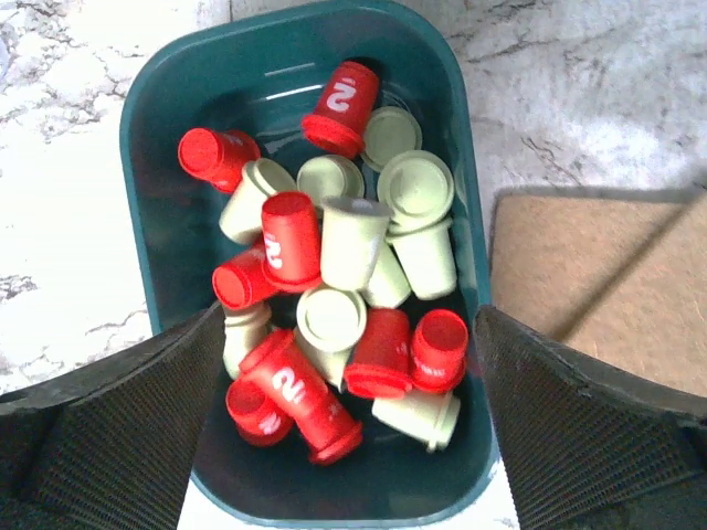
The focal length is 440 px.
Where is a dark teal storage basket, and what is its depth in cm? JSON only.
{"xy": [251, 76], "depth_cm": 23.4}
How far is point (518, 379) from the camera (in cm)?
11.0
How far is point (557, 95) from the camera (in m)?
0.23
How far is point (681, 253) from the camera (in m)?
0.21
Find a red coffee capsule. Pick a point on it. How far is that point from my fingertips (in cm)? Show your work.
Where the fingertips would meet: at (339, 320), depth ≈ 14.9 cm
Red coffee capsule: at (291, 226), depth ≈ 19.5 cm
Forward = object depth - fingertip depth = 19.5 - 14.9 = 4.6 cm
Right of the fingertips ≈ -2.3 cm
Down from the fingertips ≈ -3.6 cm
Distance = √(forward² + right² + down²) = √(4.6² + (-2.3)² + (-3.6)²) = 6.3 cm
